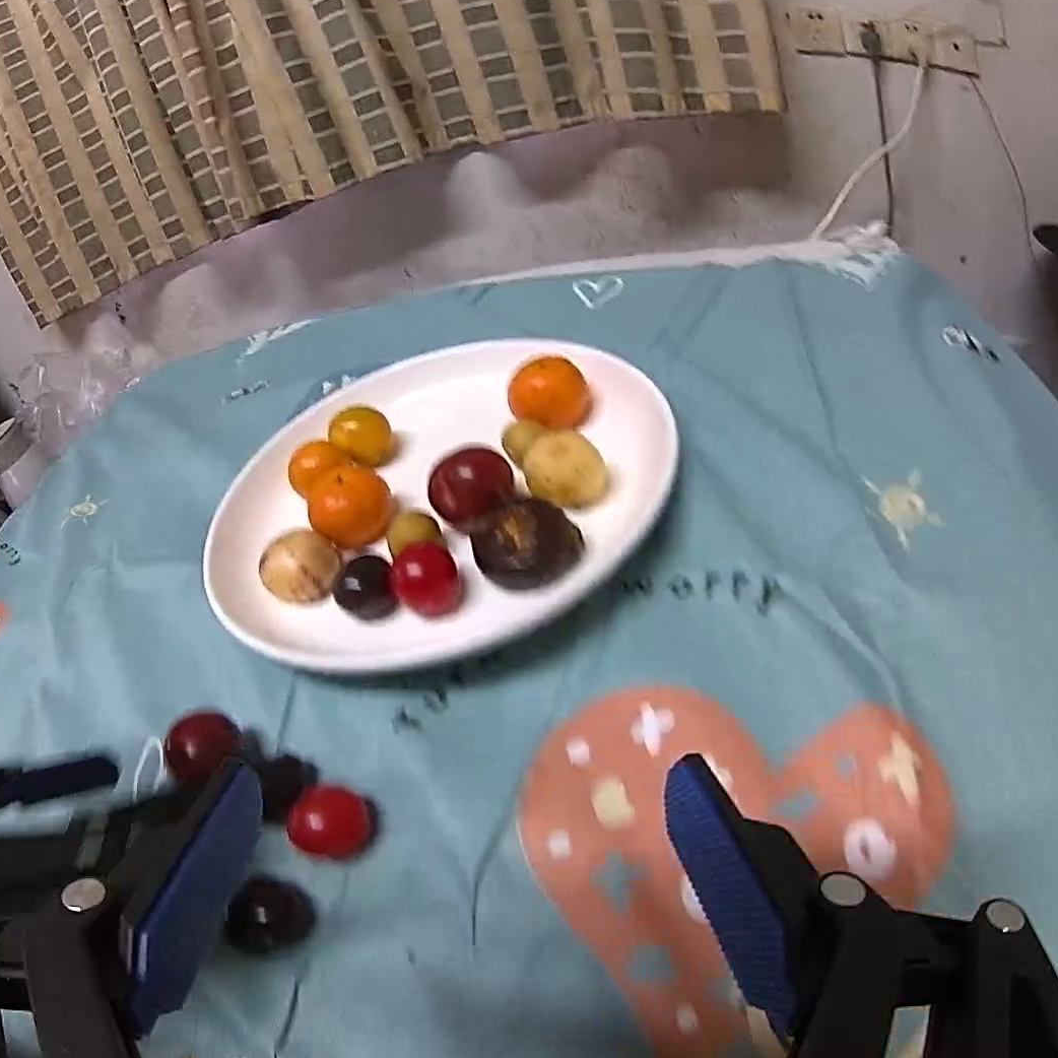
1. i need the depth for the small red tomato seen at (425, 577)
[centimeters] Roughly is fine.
26cm.
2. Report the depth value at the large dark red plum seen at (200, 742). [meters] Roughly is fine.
0.24m.
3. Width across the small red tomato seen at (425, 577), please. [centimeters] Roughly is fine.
3cm.
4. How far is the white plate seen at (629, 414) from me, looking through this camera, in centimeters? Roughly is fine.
32cm.
